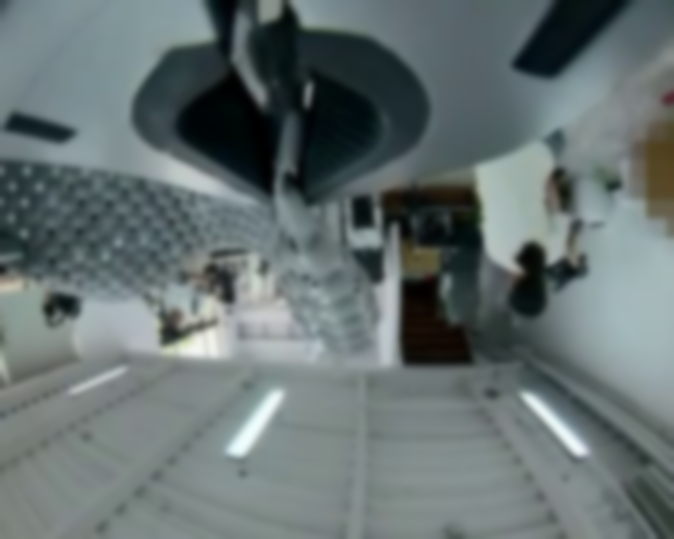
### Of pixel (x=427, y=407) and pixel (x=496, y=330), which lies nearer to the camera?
Pixel (x=427, y=407).

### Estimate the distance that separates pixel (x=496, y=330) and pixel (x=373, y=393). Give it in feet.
9.4 ft.

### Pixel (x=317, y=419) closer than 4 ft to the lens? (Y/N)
N.

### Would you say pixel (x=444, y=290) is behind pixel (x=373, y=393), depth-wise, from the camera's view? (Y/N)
Y.

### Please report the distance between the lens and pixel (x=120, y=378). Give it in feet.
8.4 ft.

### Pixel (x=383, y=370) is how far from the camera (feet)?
10.4 ft.

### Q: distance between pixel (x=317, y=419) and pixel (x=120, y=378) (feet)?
11.3 ft.

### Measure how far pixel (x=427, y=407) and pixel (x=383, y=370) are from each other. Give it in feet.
2.9 ft.

